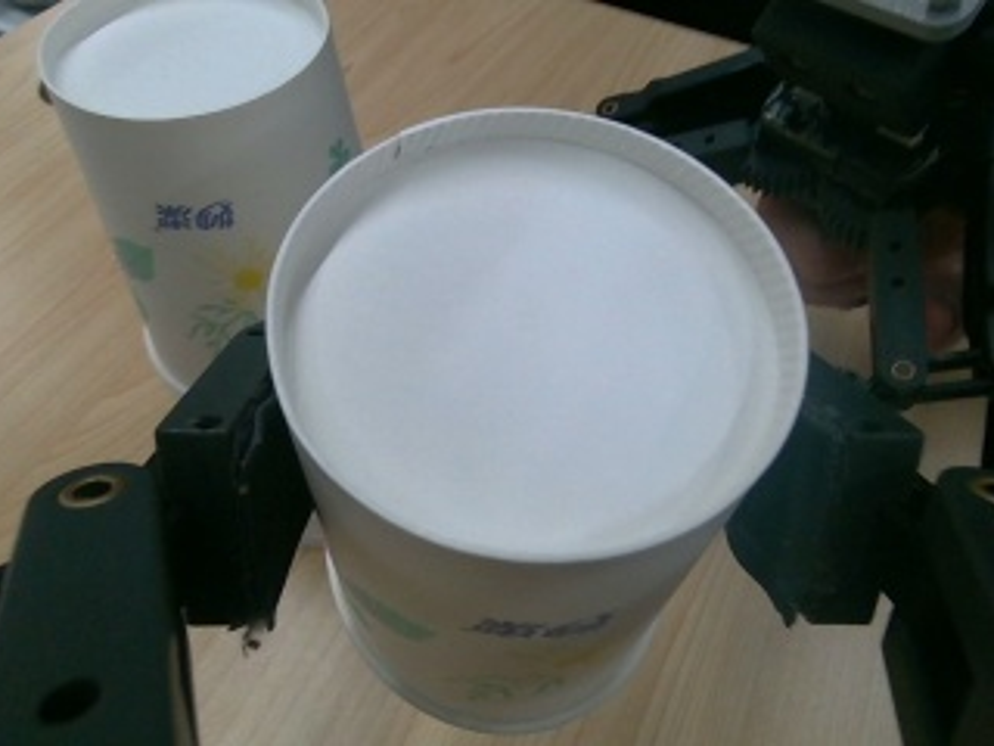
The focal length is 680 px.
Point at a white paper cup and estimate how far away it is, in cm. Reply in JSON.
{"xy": [197, 91], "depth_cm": 12.1}
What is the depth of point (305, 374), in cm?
7.4
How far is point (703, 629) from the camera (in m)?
0.24
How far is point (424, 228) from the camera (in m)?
0.08
